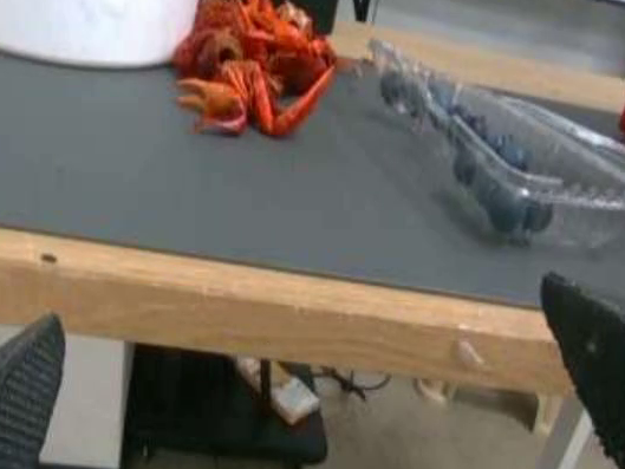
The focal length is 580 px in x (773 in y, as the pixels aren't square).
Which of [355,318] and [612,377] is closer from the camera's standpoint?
[612,377]

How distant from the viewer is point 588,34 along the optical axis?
2.932 meters

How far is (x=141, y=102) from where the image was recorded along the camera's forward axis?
372 millimetres

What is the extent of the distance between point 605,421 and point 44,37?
1.277 ft

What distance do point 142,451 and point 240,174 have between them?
1.034 metres

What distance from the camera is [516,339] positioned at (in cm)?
25.3

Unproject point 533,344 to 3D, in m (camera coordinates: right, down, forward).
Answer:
(0.093, 0.035, 0.255)

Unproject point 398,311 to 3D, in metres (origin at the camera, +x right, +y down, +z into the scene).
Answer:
(0.036, 0.024, 0.246)

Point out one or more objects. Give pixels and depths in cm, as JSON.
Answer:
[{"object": "container", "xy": [500, 169], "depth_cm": 31.9}]

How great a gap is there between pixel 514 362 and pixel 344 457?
116.7 cm

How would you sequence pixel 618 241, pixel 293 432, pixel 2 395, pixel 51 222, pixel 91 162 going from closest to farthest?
pixel 2 395 → pixel 51 222 → pixel 91 162 → pixel 618 241 → pixel 293 432

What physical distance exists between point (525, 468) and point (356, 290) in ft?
4.694

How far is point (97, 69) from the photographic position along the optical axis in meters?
0.407

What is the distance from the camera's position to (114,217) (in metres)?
0.249

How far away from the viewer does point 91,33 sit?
1.291ft

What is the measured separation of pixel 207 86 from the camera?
37.3 cm

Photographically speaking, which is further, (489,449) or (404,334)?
(489,449)

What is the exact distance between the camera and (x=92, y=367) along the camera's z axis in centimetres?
101.8
